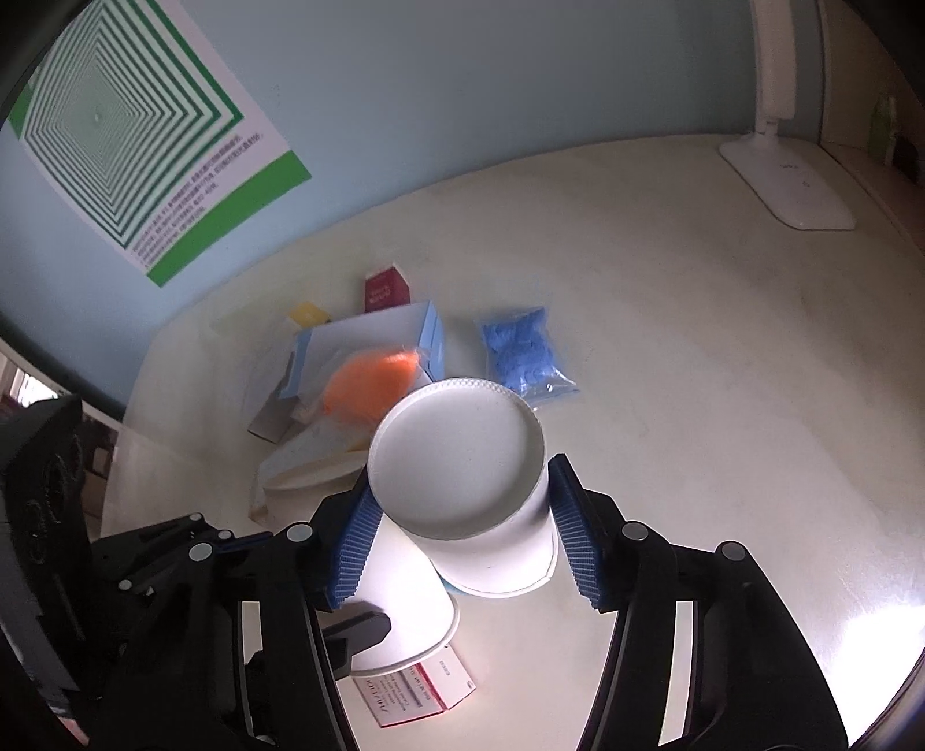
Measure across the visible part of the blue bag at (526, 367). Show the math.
Actual size ~ 5.8 cm
Endpoints: (506, 315), (540, 401)
Size in pixels = sqrt((540 - 506)**2 + (401 - 315)**2) = 92 px
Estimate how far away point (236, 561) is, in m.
0.063
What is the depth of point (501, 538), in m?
0.091
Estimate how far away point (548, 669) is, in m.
0.132
